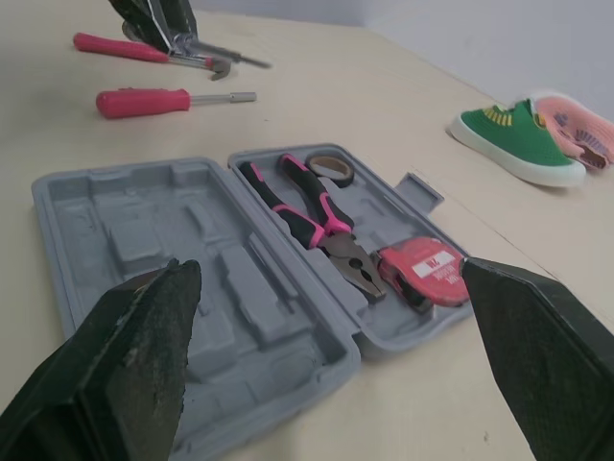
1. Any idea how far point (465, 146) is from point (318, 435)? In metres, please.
approx. 0.40 metres
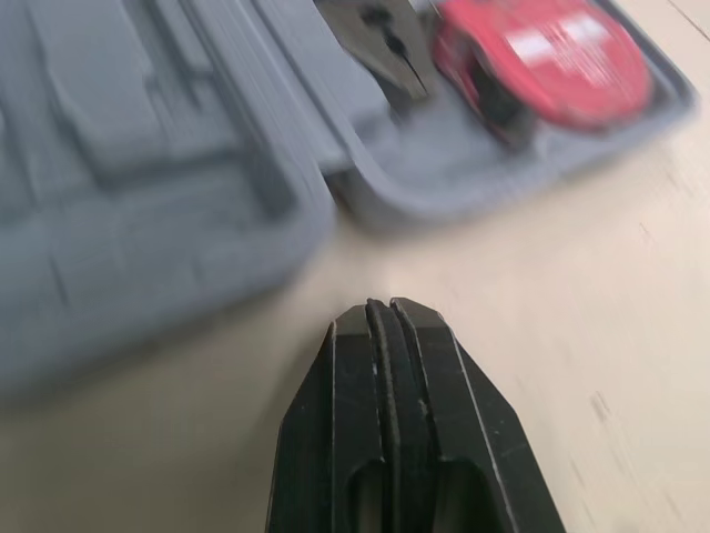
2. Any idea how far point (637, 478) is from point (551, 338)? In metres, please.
approx. 0.04 metres
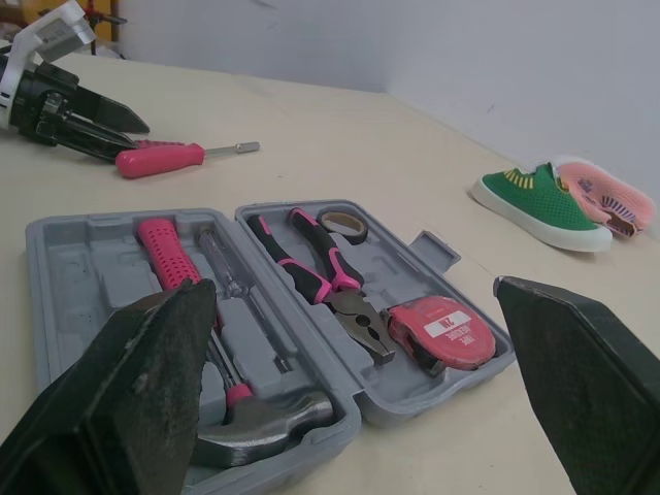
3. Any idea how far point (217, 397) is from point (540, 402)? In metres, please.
approx. 0.13 metres
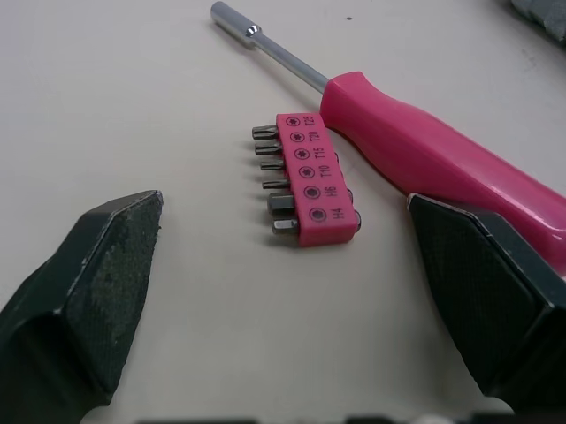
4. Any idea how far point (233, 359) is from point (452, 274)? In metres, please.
approx. 0.05 metres
